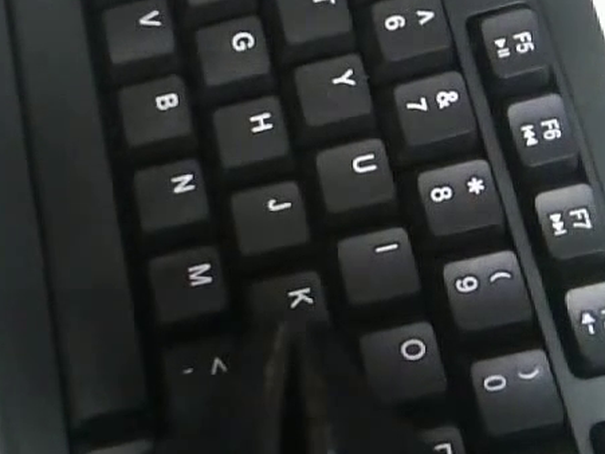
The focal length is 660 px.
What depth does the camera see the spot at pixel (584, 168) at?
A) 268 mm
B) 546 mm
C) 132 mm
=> C)
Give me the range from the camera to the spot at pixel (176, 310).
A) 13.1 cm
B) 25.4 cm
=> A)
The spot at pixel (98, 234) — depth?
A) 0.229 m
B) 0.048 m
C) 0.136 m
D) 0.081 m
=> C)
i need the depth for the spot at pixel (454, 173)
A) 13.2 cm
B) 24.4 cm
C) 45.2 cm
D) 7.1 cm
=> A)
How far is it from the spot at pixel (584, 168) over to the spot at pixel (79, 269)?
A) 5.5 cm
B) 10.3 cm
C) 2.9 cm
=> B)
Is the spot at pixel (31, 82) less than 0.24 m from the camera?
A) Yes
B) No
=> A)
